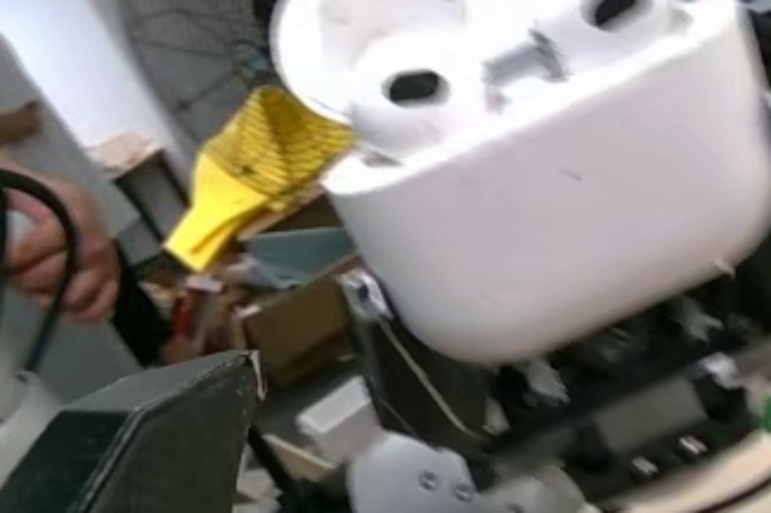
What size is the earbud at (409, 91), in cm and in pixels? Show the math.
Actual size ≈ 1.6 cm
Opposite edges: (353, 122), (471, 59)
Size in pixels = √((471 - 353)² + (122 - 59)²) = 134 px
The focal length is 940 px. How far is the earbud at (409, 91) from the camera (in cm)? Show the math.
Depth = focal length · actual size / size in pixels = 940 · 1.6 / 134 = 11.2 cm
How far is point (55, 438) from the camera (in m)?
0.07
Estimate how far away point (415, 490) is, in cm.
28.5
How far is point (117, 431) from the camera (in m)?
0.07
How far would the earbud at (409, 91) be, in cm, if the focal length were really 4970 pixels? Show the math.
Depth = focal length · actual size / size in pixels = 4970 · 1.6 / 134 = 59.3 cm
